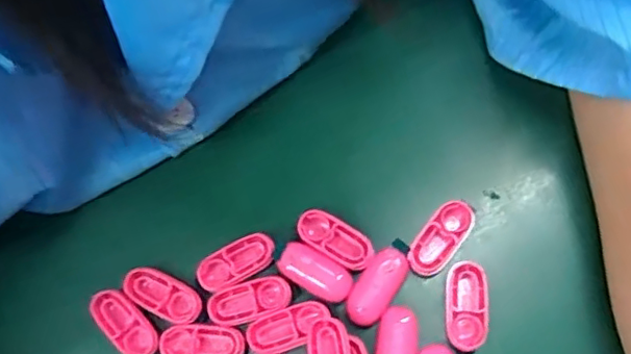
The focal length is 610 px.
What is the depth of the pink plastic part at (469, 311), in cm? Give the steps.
Edges: (466, 260), (466, 352)
Actual size ~ 3.6 cm
Size in the image = 352 - 260 = 92 px
Distance from the camera = focal length * actual size / size in the image = 610 * 3.6 / 92 = 23.9 cm
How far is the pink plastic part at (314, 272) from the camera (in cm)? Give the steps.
Edges: (282, 251), (348, 294)
Actual size ~ 3.3 cm
Size in the image = sqrt((348 - 282)**2 + (294 - 251)**2) = 79 px
Distance from the camera = focal length * actual size / size in the image = 610 * 3.3 / 79 = 25.5 cm
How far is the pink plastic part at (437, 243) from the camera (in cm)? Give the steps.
Edges: (467, 203), (415, 273)
Actual size ~ 3.6 cm
Size in the image = sqrt((467 - 415)**2 + (273 - 203)**2) = 87 px
Distance from the camera = focal length * actual size / size in the image = 610 * 3.6 / 87 = 25.2 cm
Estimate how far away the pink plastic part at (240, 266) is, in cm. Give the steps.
Edges: (198, 283), (273, 241)
Actual size ~ 3.6 cm
Size in the image = sqrt((273 - 198)**2 + (283 - 241)**2) = 86 px
Distance from the camera = focal length * actual size / size in the image = 610 * 3.6 / 86 = 25.5 cm
